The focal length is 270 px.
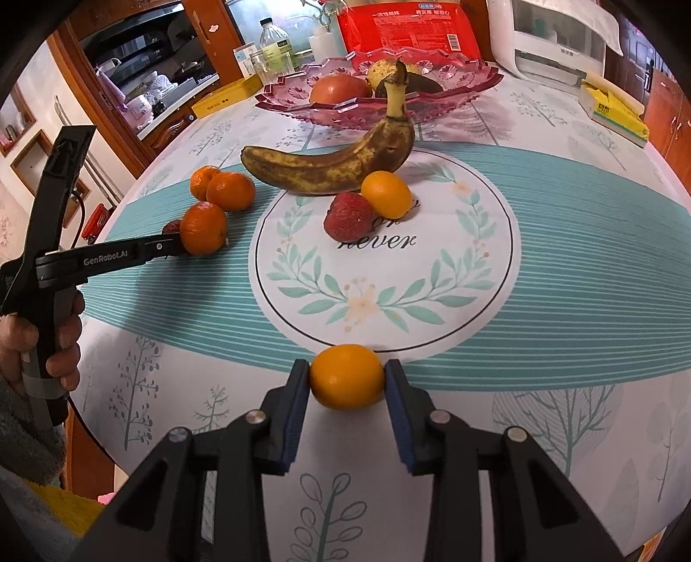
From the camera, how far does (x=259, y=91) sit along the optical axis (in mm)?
490

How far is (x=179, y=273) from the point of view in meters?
0.211

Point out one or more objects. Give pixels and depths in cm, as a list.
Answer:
- spotted banana (328, 166): 18.1 cm
- small yellow-orange fruit (347, 377): 10.6 cm
- printed circle (475, 303): 14.0 cm

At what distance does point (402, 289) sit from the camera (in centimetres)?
15.5

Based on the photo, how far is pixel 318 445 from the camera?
4.81 inches

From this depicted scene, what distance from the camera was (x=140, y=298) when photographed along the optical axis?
0.212 metres

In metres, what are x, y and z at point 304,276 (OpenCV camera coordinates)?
(-0.028, -0.014, 0.174)

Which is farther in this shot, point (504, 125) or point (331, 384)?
point (504, 125)

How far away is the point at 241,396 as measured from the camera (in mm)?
144

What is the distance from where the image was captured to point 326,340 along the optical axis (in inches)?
5.90

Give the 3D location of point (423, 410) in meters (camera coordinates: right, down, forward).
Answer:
(0.027, 0.039, 0.083)

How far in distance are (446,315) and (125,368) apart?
0.271 metres

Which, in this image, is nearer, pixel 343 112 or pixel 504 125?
pixel 343 112

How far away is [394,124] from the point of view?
0.141m

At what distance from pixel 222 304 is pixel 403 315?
129mm

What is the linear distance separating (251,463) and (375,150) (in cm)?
18.0

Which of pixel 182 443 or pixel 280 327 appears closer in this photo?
pixel 182 443

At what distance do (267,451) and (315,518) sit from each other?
0.077 m
